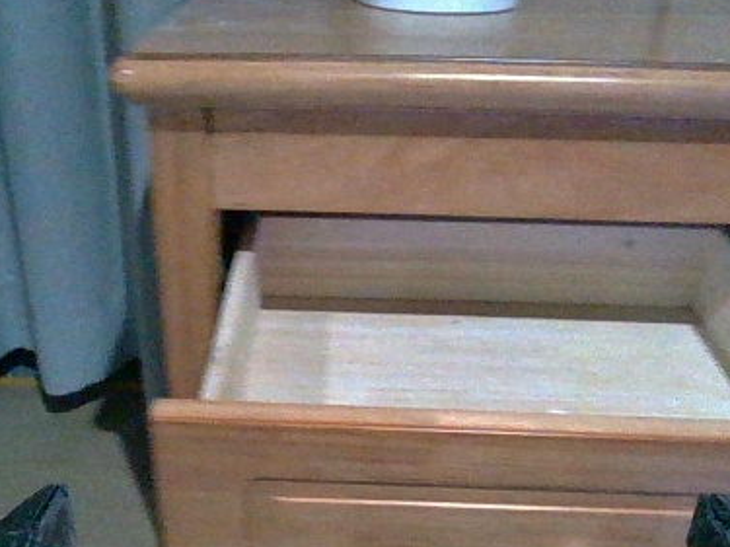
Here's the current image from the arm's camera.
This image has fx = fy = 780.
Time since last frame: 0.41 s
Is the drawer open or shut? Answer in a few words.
Open
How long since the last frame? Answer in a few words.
0.41 s
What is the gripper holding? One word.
Nothing
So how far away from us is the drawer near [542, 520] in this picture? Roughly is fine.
I'd estimate 32 cm.
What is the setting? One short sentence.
A wooden cabinet stands on the floor beside a blue-green curtain.
